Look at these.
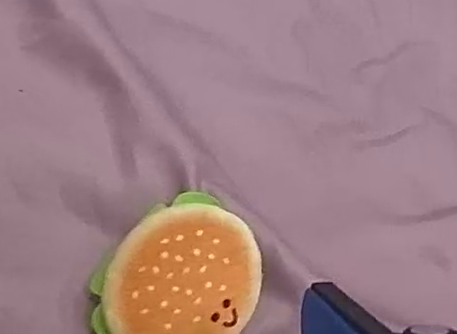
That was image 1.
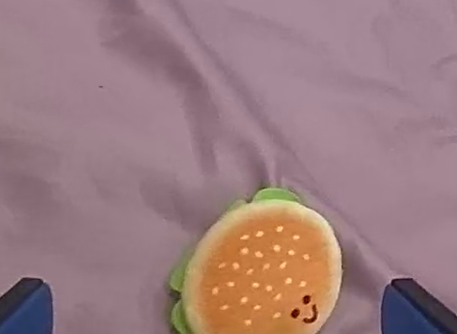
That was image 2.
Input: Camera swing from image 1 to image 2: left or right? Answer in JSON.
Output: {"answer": "left"}
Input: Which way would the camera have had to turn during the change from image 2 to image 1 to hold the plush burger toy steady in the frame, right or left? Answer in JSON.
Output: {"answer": "left"}
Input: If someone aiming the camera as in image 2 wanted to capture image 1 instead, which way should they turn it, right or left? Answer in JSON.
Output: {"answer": "right"}
